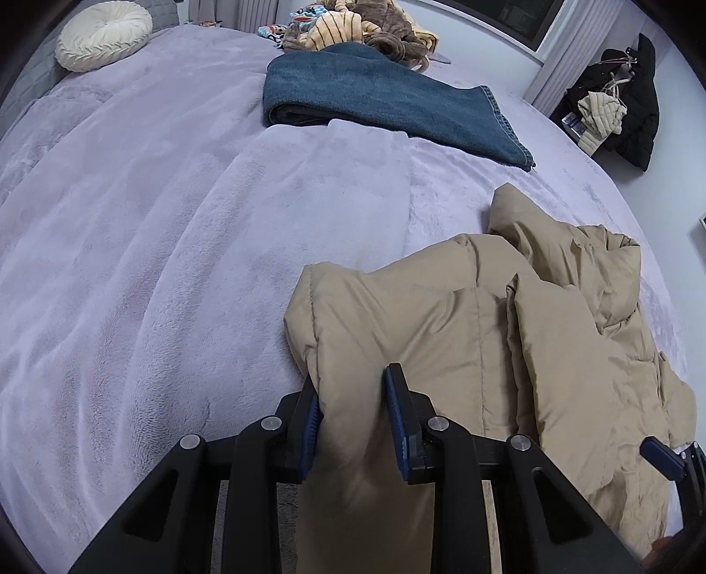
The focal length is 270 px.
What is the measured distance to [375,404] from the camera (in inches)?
4.24

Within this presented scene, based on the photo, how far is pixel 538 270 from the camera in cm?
19.6

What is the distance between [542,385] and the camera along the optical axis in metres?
0.109

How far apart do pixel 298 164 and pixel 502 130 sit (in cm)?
38.1

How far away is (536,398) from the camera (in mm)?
108

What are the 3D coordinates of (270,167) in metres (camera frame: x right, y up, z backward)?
(-0.069, 0.109, -0.197)

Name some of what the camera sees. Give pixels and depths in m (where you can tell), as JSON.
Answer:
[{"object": "folded blue denim garment", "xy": [375, 97], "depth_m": 0.292}, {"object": "lavender bed cover", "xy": [154, 264], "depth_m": 0.134}, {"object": "round cream cushion", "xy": [103, 37]}]

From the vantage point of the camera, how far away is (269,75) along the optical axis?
274mm

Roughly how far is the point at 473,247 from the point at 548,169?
474 mm

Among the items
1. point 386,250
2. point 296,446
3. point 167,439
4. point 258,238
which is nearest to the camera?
point 296,446

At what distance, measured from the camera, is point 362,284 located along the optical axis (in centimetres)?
14.3

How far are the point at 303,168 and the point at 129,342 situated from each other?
0.606 feet

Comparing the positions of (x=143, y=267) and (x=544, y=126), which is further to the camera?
(x=544, y=126)

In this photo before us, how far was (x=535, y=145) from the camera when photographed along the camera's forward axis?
19.24 inches

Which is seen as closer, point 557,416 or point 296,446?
point 296,446

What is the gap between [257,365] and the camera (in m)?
0.130

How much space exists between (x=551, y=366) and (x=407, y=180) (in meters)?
0.206

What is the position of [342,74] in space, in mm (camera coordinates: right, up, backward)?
(-19, 331, -300)
